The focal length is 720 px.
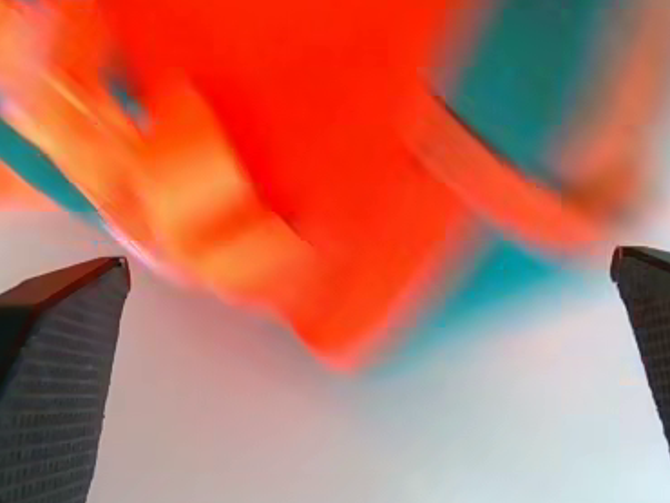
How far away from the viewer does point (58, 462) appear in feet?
0.261

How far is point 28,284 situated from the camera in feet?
0.266

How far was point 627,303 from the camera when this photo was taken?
0.343 feet

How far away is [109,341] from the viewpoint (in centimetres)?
9.7

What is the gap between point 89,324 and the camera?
0.088 meters

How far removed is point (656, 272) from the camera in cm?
9.4
